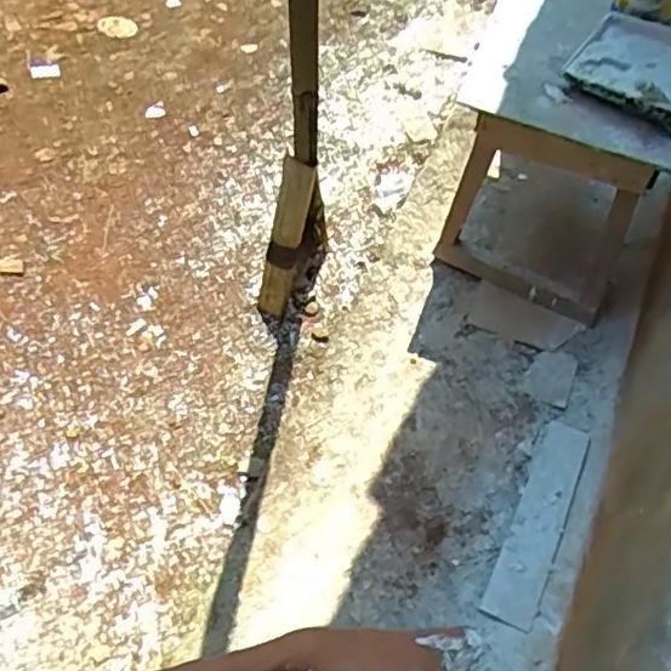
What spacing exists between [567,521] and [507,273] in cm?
67.5

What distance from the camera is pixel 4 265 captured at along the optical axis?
189.5 cm

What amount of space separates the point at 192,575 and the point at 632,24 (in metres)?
1.600

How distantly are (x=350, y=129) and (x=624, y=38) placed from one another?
0.949 meters

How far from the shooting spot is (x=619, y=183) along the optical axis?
58.37 inches

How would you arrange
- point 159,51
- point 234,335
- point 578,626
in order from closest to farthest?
point 578,626, point 234,335, point 159,51

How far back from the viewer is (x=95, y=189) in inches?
80.40

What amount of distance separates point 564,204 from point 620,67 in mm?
486

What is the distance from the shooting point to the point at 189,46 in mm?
2430

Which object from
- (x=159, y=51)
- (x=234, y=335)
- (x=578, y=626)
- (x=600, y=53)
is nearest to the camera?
(x=578, y=626)

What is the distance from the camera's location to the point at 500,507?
5.002 feet

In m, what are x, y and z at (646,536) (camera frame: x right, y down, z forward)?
(0.534, 0.346, 1.135)

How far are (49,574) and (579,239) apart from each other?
5.081ft

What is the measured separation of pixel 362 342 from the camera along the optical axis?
5.758 ft

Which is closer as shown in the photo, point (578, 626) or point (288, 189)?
point (578, 626)

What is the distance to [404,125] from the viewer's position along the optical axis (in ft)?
7.543

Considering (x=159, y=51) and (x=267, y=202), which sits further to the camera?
(x=159, y=51)

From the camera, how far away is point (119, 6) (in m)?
2.537

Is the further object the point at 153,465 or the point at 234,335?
the point at 234,335

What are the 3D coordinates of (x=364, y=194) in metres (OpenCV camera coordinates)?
(0.091, -0.430, 2.113)

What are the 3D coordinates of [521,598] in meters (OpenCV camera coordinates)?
(0.395, 0.560, 1.413)

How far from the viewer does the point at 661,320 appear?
1579 mm

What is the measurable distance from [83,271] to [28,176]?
1.377 feet
